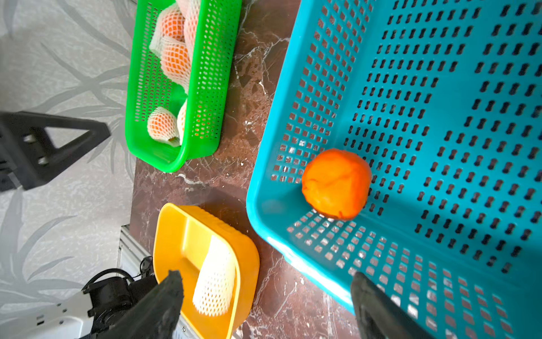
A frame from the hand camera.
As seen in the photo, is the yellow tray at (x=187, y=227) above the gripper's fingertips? yes
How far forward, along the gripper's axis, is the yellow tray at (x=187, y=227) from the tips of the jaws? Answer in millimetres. 271
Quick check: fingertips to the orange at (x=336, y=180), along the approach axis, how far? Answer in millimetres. 100
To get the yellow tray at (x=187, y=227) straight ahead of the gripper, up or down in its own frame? down
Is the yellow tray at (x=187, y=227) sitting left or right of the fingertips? left
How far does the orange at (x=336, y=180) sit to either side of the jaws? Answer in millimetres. right by 68
